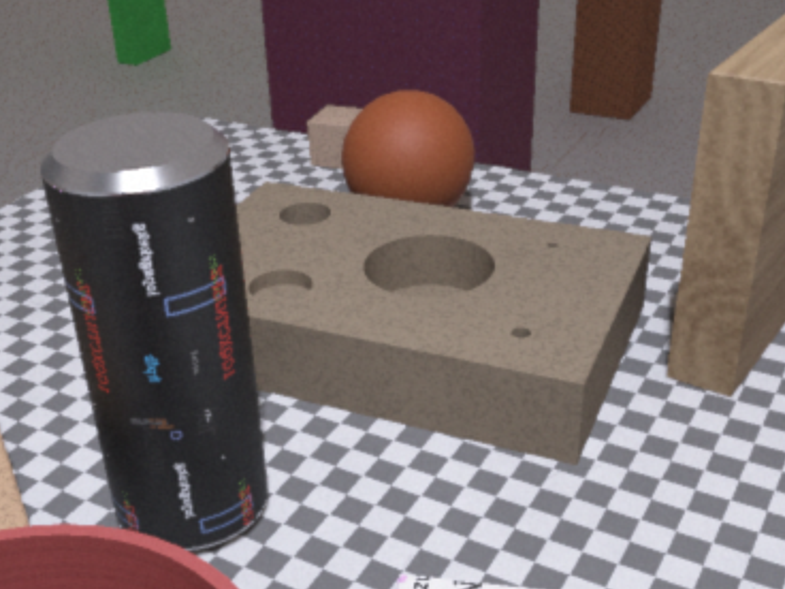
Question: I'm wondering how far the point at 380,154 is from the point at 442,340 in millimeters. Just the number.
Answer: 148

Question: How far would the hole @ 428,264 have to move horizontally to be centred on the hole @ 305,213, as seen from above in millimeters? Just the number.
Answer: 75

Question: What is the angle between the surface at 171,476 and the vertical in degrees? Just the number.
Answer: 0

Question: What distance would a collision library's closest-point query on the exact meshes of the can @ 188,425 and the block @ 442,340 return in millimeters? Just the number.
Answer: 43

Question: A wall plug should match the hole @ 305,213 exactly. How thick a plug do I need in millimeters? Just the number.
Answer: 24

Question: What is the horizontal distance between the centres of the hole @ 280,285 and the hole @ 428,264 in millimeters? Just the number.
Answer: 61

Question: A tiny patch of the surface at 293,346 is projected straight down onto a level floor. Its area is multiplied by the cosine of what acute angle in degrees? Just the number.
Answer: 90

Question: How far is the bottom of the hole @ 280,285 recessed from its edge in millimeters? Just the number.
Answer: 7

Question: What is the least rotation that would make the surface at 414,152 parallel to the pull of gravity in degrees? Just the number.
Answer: 27

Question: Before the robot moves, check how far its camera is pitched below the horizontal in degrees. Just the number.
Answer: 30

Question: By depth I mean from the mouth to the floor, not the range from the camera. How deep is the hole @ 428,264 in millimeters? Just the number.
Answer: 25

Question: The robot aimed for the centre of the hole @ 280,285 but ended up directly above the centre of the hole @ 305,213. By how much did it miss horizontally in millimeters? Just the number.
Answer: 66

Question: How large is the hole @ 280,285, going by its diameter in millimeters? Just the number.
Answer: 26

